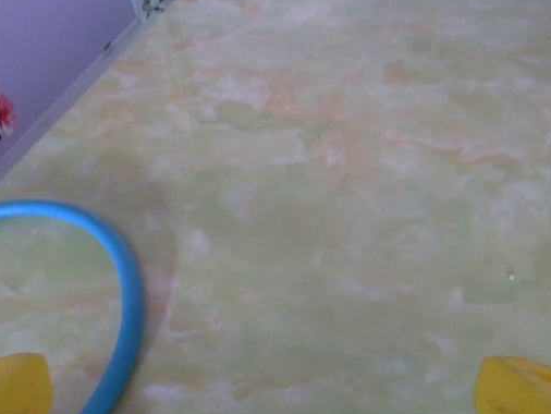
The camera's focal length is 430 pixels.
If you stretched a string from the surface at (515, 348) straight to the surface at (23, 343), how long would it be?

Around 196 millimeters.

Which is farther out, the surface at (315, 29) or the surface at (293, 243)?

The surface at (315, 29).

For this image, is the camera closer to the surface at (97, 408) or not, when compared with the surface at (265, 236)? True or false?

True.

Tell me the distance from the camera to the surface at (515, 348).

Around 162 millimeters.

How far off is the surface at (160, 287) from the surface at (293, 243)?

Around 63 millimeters.

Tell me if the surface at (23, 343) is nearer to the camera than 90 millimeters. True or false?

False.

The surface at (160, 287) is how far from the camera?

Around 187 millimeters.

